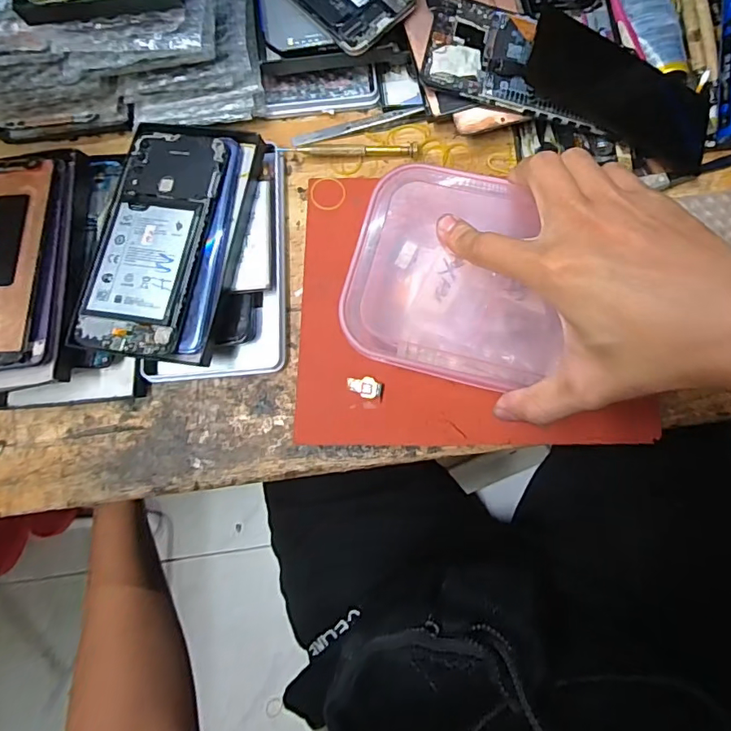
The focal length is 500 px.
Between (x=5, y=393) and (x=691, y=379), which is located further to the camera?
(x=5, y=393)

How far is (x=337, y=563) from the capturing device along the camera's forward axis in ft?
1.70

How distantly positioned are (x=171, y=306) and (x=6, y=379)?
0.13 m

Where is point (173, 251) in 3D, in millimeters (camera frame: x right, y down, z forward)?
(-129, -82, 354)

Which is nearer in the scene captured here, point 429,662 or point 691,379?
point 691,379

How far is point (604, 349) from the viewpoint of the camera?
0.735ft

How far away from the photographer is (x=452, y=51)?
0.32 m

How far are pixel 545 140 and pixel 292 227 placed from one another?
0.706 feet

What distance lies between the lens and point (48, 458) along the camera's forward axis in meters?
0.39

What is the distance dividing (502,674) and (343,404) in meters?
0.19

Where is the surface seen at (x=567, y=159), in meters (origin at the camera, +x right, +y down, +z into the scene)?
(0.111, -0.113, 0.246)

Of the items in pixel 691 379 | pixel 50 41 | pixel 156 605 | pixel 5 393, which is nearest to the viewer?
pixel 691 379

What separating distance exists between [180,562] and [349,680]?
0.73 m

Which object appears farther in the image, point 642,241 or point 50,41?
point 50,41

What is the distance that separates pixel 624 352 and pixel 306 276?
0.24m

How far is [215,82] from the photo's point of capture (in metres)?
0.35

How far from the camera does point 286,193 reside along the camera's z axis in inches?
15.32

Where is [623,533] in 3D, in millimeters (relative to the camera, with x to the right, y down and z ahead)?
(253, 158, 486)

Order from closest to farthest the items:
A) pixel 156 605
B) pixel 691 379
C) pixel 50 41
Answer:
pixel 691 379
pixel 50 41
pixel 156 605

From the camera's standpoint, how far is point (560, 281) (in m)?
0.23

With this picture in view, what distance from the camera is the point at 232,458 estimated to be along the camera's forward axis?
1.226 feet

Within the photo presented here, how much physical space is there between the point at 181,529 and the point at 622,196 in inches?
40.18

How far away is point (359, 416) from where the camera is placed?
1.185 ft
